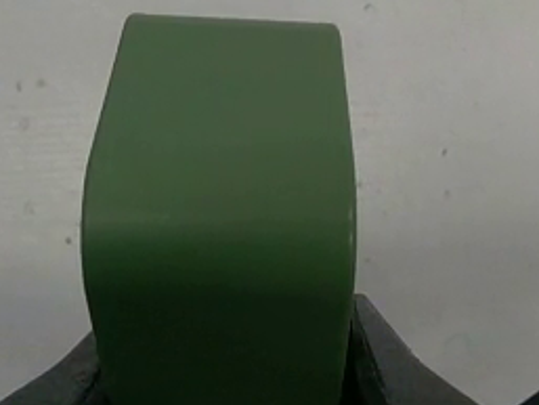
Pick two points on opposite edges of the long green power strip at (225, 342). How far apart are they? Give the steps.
Real size ≈ 2.8 cm
Edge pixels: (98, 339), (345, 345)
Size in the image = sqrt((345 - 98)^2 + (345 - 339)^2) = 247 px
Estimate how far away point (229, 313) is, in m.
0.089
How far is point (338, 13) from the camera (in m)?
0.347
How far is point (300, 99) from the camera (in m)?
0.095
